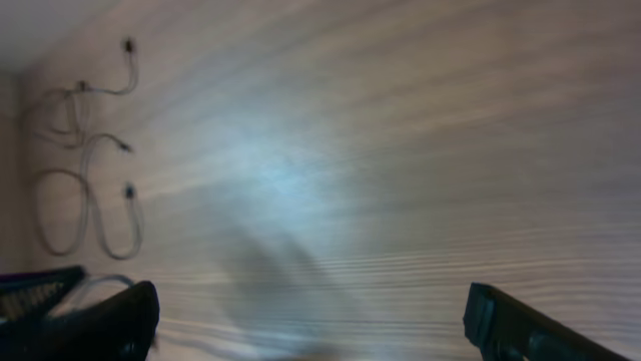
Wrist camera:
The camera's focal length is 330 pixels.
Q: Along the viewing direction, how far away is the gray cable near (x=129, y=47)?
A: 58.9 cm.
